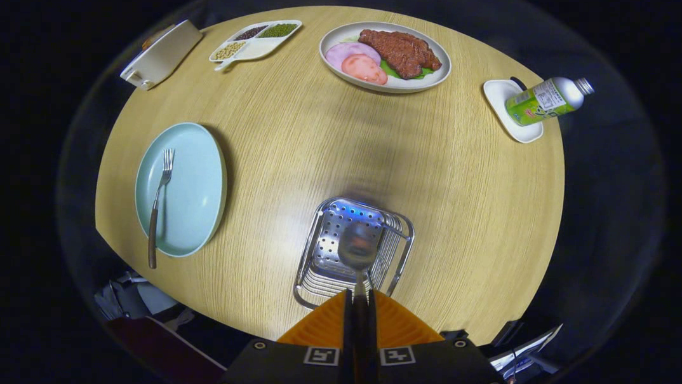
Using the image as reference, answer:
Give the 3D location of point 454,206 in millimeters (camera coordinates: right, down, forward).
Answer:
(145, 19, 237)

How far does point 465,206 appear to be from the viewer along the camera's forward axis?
237 mm

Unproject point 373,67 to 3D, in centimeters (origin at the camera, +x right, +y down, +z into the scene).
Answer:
(3.9, -19.9, 23.6)

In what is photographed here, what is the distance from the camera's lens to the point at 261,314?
0.226 m

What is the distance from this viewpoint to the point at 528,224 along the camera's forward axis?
0.761ft

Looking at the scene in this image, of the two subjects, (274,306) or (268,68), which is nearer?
(274,306)

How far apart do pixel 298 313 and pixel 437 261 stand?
200 mm

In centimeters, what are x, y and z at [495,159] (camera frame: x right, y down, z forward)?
(22.3, -6.1, 24.1)

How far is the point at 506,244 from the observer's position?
23.1 centimetres

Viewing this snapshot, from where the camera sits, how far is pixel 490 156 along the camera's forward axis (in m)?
0.241

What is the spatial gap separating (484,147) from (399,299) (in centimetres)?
27.1

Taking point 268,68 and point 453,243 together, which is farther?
point 268,68

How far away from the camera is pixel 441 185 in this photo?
23.9cm

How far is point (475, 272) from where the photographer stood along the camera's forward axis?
22.9 centimetres

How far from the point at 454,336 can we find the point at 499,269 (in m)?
0.144

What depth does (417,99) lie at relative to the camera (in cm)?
24.9

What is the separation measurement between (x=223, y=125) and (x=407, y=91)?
0.827ft

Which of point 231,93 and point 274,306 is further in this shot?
point 231,93

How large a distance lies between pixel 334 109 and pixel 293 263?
224 millimetres

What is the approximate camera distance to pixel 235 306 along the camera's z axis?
0.226 meters

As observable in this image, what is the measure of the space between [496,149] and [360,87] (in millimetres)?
222
